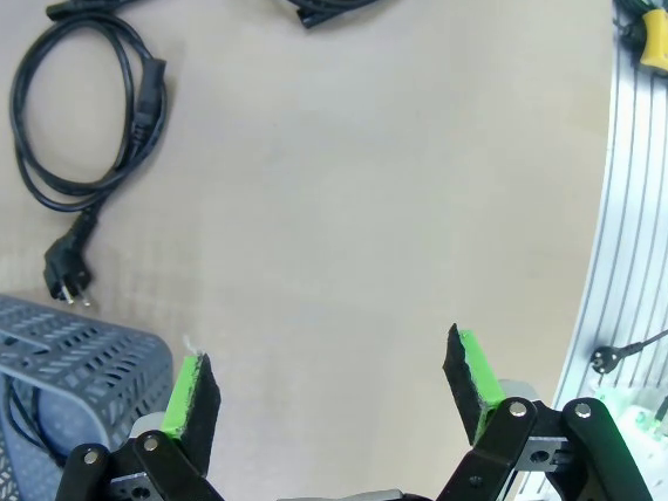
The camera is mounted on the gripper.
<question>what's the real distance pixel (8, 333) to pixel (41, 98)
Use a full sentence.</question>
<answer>Taking depth into account, pixel (8, 333) and pixel (41, 98) are 19.1 centimeters apart.</answer>
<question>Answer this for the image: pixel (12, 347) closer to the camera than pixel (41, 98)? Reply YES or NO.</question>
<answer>YES.</answer>
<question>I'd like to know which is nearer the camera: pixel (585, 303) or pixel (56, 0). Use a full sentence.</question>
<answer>Between pixel (585, 303) and pixel (56, 0), the lens is nearest to pixel (56, 0).</answer>
